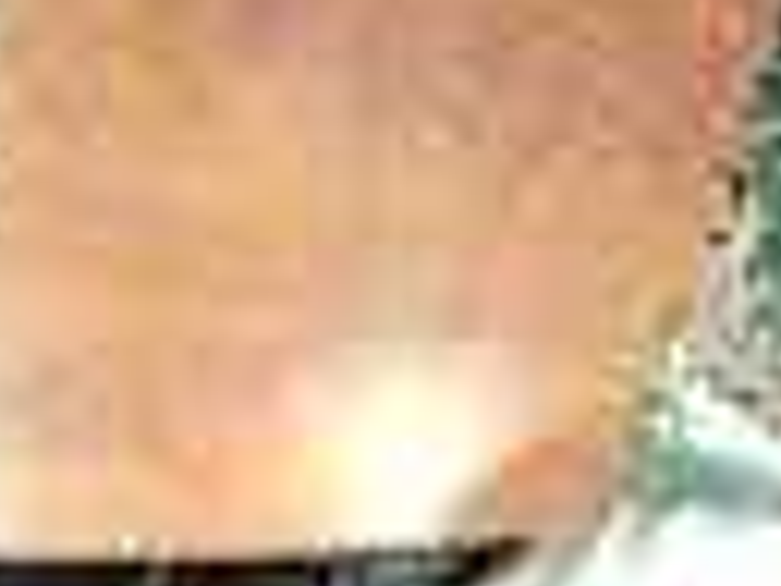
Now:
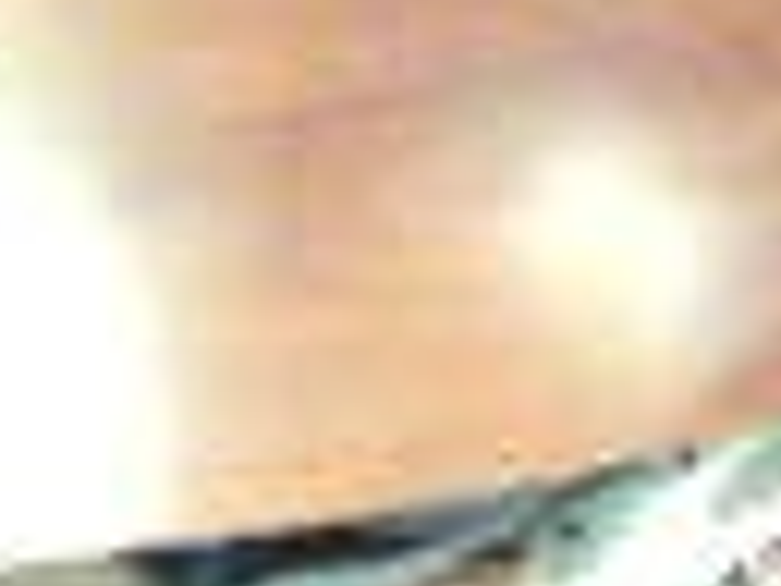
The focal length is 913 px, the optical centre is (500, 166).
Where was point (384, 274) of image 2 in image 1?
[289, 423]
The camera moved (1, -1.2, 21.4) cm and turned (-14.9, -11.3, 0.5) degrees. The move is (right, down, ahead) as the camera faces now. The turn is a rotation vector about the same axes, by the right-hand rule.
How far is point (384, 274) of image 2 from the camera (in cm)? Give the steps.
Same point in image 1: (289, 423)
Lens distortion: too large to triangulate
Estimated depth ≈ 16.4 cm
